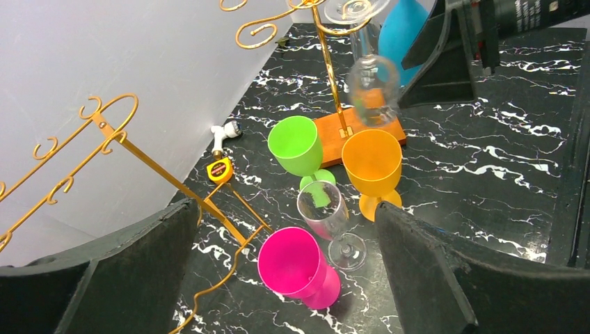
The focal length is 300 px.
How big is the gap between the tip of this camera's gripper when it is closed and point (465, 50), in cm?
23.3

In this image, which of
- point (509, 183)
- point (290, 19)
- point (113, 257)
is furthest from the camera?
point (290, 19)

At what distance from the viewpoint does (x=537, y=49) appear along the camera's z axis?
0.609m

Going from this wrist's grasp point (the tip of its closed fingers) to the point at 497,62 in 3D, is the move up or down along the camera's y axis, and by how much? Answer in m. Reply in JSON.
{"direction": "up", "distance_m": 0.122}

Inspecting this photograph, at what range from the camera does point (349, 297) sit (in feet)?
1.590

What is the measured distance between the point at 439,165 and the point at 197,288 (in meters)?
0.513

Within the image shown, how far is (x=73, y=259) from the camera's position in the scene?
75mm

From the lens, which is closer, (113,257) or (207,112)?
(113,257)

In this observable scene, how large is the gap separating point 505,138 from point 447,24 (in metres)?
0.383

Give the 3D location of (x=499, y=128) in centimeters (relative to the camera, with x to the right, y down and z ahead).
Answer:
(38.8, -7.6, 54.9)

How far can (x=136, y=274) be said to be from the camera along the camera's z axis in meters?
0.092

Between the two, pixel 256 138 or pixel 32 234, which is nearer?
pixel 32 234

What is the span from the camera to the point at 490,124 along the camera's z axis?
558mm

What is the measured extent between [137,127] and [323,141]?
388 millimetres

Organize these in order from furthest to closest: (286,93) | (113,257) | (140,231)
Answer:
(286,93), (140,231), (113,257)

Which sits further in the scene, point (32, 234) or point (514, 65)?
point (514, 65)

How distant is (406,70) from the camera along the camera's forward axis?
0.421 m

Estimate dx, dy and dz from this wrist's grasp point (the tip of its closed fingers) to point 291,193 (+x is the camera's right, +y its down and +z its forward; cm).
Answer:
(0.7, 3.1, 47.2)

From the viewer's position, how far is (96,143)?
557 millimetres

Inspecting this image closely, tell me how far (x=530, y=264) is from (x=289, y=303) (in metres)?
0.485

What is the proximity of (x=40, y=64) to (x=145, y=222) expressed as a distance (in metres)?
0.522

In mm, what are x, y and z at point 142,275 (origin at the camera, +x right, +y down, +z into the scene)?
(-47, 34, 95)

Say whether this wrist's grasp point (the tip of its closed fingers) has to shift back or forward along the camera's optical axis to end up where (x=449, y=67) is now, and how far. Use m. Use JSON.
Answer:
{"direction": "forward", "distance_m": 0.138}

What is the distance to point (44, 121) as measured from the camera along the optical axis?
484 millimetres

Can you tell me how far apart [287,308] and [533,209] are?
422 millimetres

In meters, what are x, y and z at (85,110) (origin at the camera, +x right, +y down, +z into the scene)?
(-0.363, -0.105, 0.530)

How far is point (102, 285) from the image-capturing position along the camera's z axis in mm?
75
